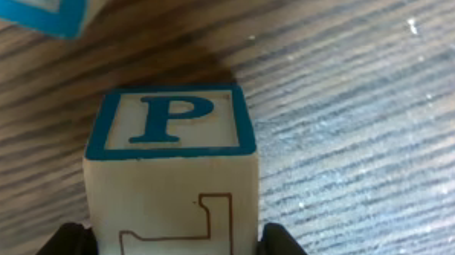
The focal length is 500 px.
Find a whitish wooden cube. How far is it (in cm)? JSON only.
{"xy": [173, 161], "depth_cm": 8.1}
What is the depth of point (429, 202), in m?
0.11
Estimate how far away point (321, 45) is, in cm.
10.3
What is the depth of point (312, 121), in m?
0.11
